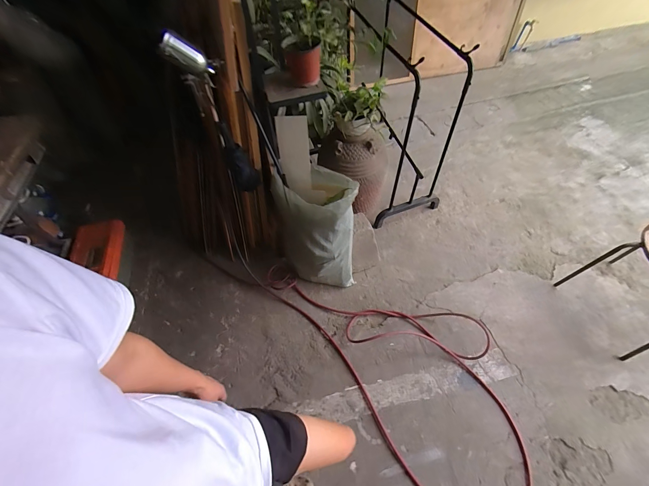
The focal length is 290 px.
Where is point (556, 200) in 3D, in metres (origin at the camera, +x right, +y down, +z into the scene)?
(1.514, -0.274, 1.893)

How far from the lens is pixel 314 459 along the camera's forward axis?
63.8 cm

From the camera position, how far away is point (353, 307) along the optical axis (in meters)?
1.483

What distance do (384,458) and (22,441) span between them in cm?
127.5

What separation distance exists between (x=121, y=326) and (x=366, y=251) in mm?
1279

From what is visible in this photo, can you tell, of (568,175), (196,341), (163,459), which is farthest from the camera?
(568,175)

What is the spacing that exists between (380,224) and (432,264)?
1.223 ft

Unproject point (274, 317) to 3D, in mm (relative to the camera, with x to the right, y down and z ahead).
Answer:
(-253, 379, 1469)

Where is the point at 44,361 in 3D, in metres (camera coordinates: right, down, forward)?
(-0.187, 0.079, 0.194)

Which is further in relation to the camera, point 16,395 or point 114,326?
point 114,326

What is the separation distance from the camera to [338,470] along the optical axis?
113.1cm

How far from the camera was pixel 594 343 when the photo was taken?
1.347 m

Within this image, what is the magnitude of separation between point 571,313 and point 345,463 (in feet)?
4.251

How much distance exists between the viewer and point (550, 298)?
4.908 ft

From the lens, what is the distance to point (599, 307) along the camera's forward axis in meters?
1.434

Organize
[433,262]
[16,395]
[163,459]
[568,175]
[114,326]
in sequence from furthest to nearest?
[568,175], [433,262], [114,326], [163,459], [16,395]

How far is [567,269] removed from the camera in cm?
157.7

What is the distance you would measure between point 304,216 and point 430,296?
2.653ft

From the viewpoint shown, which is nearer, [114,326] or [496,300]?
[114,326]

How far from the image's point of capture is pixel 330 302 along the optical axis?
151.2 centimetres

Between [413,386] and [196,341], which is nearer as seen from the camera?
[413,386]

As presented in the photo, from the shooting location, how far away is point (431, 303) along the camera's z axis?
1.492 m

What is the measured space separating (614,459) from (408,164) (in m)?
1.904
